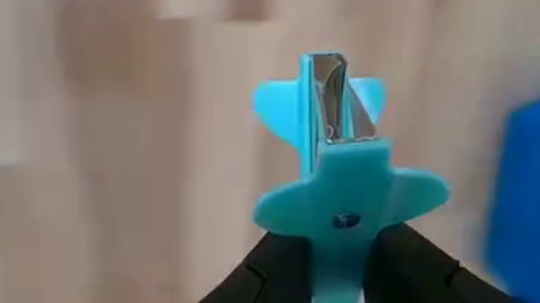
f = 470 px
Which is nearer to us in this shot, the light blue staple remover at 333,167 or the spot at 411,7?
The light blue staple remover at 333,167.
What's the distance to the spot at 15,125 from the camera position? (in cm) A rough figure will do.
15 centimetres.
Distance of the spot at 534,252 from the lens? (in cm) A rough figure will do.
30 centimetres.
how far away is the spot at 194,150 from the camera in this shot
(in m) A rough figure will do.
0.18 metres.
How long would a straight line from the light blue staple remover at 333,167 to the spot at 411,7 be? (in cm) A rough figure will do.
17 centimetres.
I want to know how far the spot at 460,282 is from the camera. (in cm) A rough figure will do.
7 centimetres.
